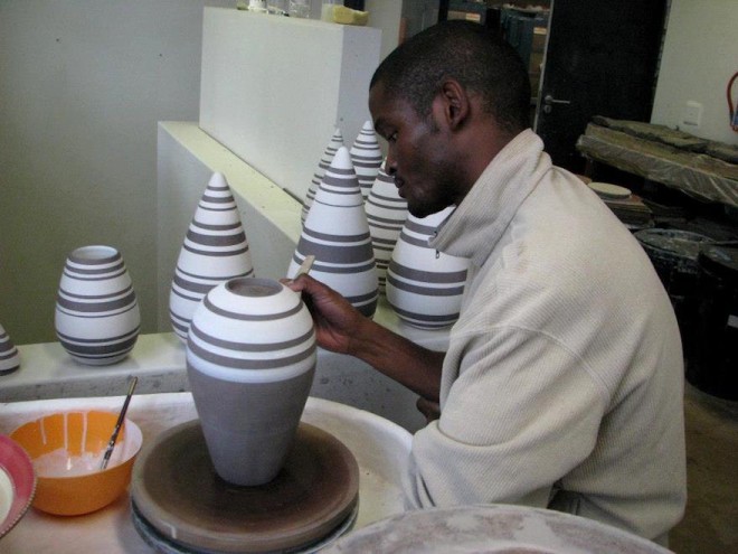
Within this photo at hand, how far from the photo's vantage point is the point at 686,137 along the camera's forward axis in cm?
405

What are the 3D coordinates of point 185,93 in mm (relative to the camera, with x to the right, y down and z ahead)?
(-935, -932, 3725)

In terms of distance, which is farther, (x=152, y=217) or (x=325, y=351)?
(x=152, y=217)

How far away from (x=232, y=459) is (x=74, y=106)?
9.85 feet

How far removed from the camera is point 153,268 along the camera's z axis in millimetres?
3896

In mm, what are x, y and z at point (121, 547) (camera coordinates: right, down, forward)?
(-341, 372, 1009)

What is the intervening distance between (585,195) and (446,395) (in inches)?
13.2

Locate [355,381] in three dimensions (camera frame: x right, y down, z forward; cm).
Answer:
(-3, 21, 147)

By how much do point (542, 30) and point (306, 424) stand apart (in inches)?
175

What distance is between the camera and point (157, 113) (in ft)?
12.1

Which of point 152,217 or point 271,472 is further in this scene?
point 152,217

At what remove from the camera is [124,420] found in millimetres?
1142

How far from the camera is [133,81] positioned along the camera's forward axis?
3605 mm

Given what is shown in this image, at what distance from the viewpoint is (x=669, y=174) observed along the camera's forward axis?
12.4ft

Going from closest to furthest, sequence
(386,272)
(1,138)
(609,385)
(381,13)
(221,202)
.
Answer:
(609,385), (221,202), (386,272), (1,138), (381,13)

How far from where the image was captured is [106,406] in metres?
1.18

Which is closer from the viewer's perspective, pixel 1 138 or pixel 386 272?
pixel 386 272

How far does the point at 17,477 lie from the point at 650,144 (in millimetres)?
3852

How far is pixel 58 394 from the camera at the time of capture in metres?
1.29

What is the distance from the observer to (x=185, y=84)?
3.71 m

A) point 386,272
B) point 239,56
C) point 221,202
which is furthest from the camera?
point 239,56

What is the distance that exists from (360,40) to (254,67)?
0.80 meters

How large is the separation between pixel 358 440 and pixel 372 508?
135 millimetres
